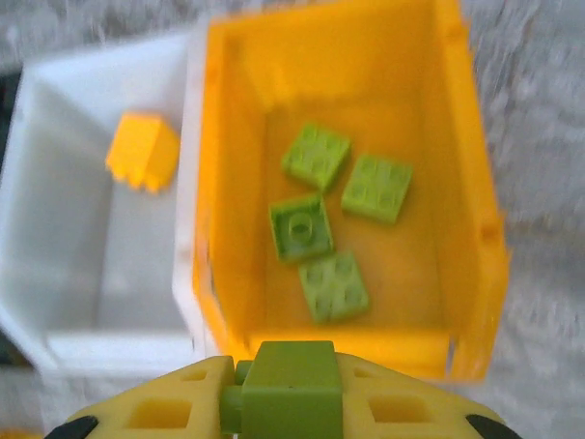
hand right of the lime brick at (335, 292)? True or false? false
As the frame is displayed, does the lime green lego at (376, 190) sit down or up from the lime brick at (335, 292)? up
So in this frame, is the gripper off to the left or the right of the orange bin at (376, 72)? left
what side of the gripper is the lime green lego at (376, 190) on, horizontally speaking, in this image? right
